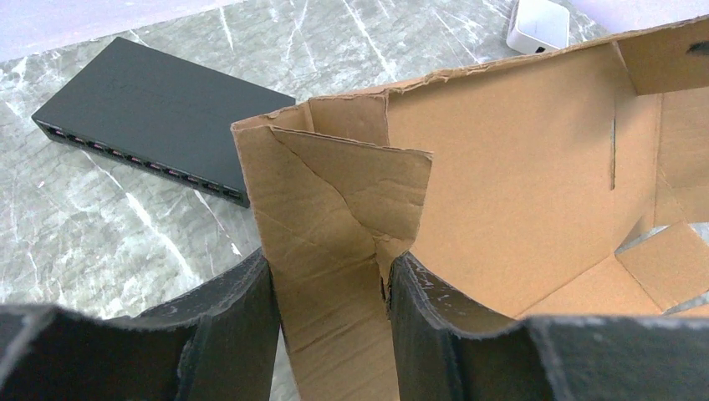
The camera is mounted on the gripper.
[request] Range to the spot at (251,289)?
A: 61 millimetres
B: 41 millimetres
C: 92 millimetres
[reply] C
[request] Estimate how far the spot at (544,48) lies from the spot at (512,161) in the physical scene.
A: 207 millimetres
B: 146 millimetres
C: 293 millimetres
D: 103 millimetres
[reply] C
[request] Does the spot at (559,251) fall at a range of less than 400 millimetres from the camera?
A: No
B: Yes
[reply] B
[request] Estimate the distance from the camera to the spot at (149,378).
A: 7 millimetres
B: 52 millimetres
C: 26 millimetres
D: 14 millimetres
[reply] B
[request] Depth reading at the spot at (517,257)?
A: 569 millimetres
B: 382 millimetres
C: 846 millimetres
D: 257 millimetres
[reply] D
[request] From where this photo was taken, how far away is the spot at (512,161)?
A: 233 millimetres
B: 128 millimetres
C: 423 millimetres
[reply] A
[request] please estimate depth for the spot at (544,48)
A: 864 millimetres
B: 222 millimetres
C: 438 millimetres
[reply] C
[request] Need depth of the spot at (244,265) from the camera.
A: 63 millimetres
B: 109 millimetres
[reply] B
